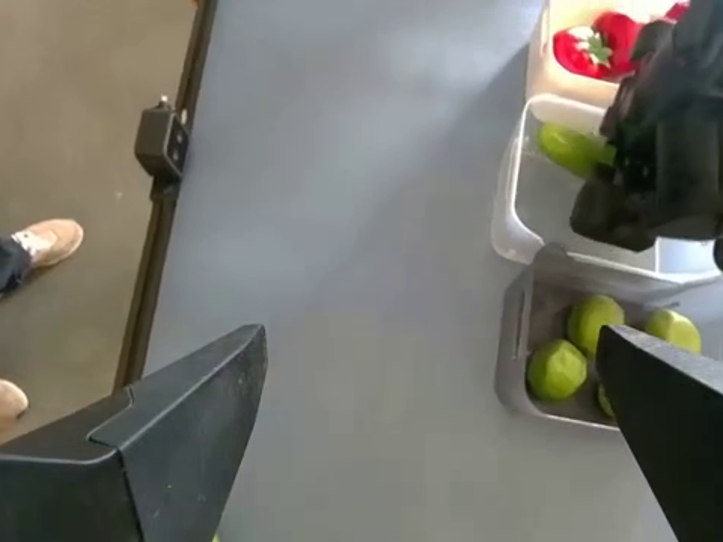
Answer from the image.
### How far into the scene is the spot at pixel (103, 325), counting from the camera?
1320 mm

### which one is more distant the spot at pixel (42, 134) or the spot at pixel (240, 360)
the spot at pixel (42, 134)

### hey which is further back, the spot at pixel (97, 348) or the spot at pixel (344, 500)
the spot at pixel (97, 348)

### How far into the scene is the spot at pixel (451, 216), counting from the camera?
478 mm

### depth of the spot at pixel (345, 115)
502 mm

### Quick check: how far is the spot at pixel (103, 325) from the spot at pixel (451, 216)?
1150 mm

